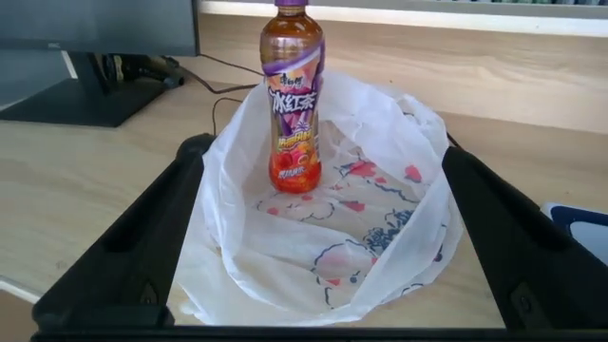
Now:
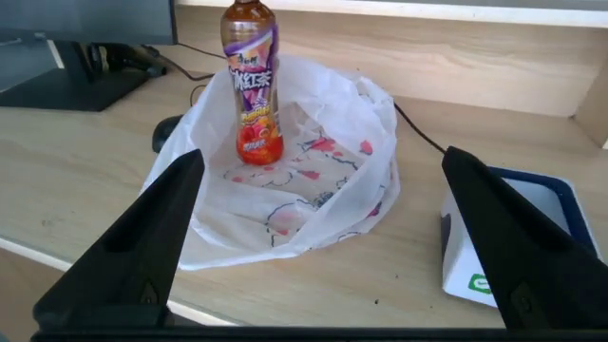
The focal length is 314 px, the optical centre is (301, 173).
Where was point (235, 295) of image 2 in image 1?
out of view
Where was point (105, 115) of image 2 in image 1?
[121, 131]
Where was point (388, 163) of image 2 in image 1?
[446, 196]
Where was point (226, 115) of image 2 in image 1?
[257, 135]
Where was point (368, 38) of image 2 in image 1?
[404, 49]
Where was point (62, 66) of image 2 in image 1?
[75, 77]
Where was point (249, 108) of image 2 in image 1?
[288, 133]
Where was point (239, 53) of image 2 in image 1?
[283, 73]
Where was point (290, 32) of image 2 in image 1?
hidden
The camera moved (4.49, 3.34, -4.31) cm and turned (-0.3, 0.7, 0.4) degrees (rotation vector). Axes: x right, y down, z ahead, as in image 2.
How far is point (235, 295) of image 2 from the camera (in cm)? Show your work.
Match in image 1: out of view, so can't triangulate
Depth by eye ≈ 26.7 cm
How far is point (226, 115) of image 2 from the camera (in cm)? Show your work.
Match in image 1: (257, 135)
Lens distortion: small
Without the rotation = (257, 135) rotated by (0.3, -0.7, -0.4) degrees = (253, 134)
Disparity in x = 253 - 226 = 27 px
Pixels from centre = 253 - 301 = -48 px
Depth = (focal length · move right - pixels from centre · move ahead) / disparity = (314 · 4.49 - (-48) · (-4.31)) / 27 = (1409.86 - 206.88) / 27 = 1202.98 / 27 = 44.6 cm
